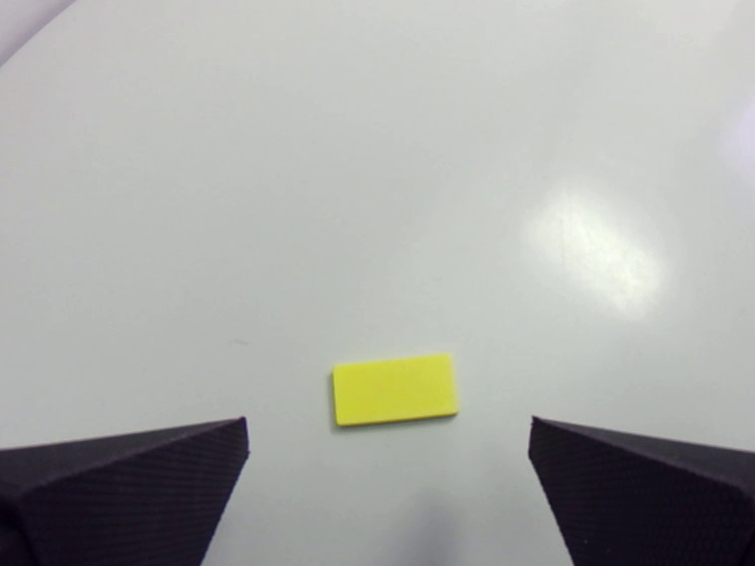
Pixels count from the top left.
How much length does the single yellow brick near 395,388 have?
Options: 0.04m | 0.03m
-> 0.04m
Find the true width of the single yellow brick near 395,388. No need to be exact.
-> 0.02m
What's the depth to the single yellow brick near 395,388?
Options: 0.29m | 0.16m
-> 0.16m
